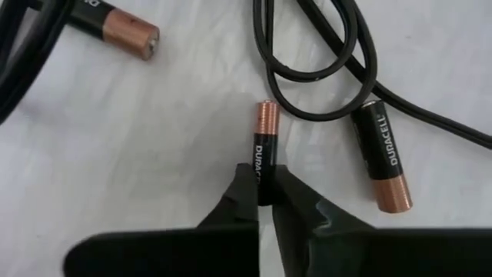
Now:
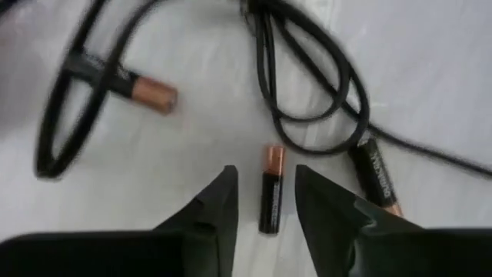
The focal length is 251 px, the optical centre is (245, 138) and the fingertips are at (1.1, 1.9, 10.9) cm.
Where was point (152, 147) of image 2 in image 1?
[126, 102]
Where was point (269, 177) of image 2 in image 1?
[261, 138]
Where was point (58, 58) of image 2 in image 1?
out of view
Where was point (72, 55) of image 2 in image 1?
out of view
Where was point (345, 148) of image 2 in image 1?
[347, 112]
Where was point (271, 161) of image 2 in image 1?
[264, 122]
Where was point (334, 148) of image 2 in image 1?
[334, 112]
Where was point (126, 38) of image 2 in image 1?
out of view
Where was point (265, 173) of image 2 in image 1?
[257, 134]
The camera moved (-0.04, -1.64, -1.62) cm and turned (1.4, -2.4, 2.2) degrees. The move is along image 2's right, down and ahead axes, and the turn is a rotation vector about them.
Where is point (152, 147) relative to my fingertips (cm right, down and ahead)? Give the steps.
In image 1: (126, 102)
Lens distortion: small
With the camera's turn undone = (126, 102) rotated by (-1.4, 2.4, -2.2) degrees = (138, 113)
Disparity in y = 113 - 147 = -34 px
Pixels from centre = 113 - 138 = -25 px
Depth = (focal length × move down - pixels from centre × move ahead) / disparity = (251 × (-1.64) - (-25) × (-1.62)) / (-34) = (-411.64 - 40.5) / (-34) = -452.14 / (-34) = 13.3 cm
Right of the camera = (x - centre x) × depth / focal length = (152 - 245) × 13.3 / 251 = -4.9 cm
Down from the camera = (y - centre y) × depth / focal length = (147 - 138) × 13.3 / 251 = 0.5 cm
From the fingertips = (right, down, depth) - fingertips = (-4.9, 0.5, 13.3) - (1.1, 1.9, 10.9) = (-6.0, -1.4, 2.4) cm
Between the fingers? no
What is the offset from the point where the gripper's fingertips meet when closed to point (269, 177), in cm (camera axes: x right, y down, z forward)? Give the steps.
In image 1: (261, 138)
Lens distortion: small
With the camera's turn undone = (261, 138) rotated by (-1.4, 2.4, -2.2) degrees = (272, 143)
Disparity in y = 143 - 177 = -34 px
Pixels from centre = 143 - 138 = 5 px
Depth = (focal length × move down - pixels from centre × move ahead) / disparity = (251 × (-1.64) - 5 × (-1.62)) / (-34) = (-411.64 - (-8.1)) / (-34) = -403.54 / (-34) = 11.9 cm
Right of the camera = (x - centre x) × depth / focal length = (269 - 245) × 11.9 / 251 = 1.1 cm
Down from the camera = (y - centre y) × depth / focal length = (177 - 138) × 11.9 / 251 = 1.8 cm
From the fingertips = (right, down, depth) - fingertips = (1.1, 1.8, 11.9) - (1.1, 1.9, 10.9) = (0.0, -0.1, 1.0) cm
Between the fingers? maybe
